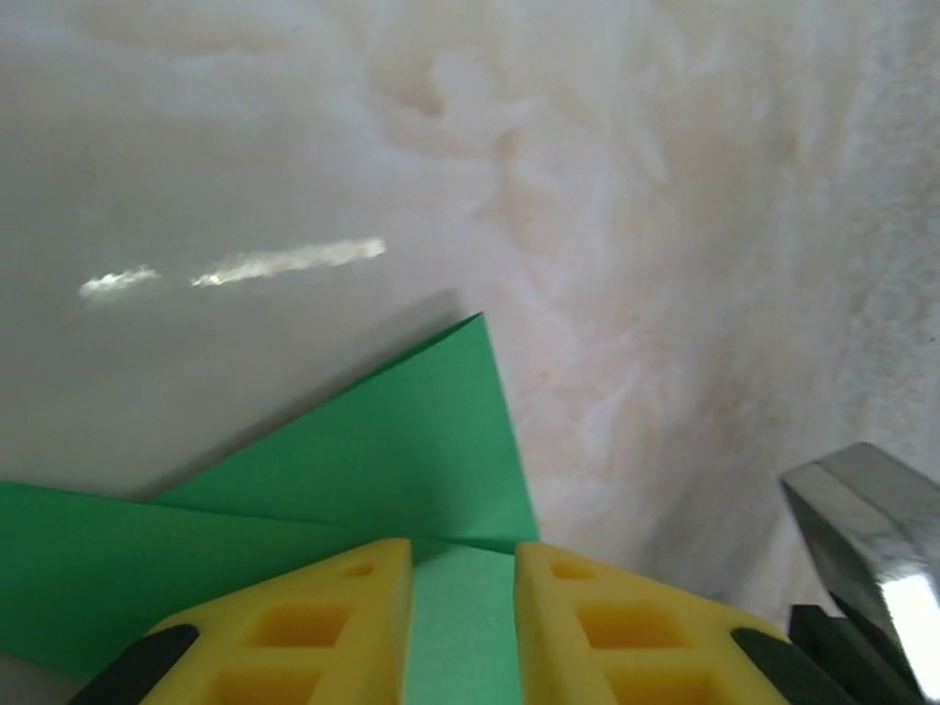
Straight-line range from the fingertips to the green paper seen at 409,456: 2.0cm.
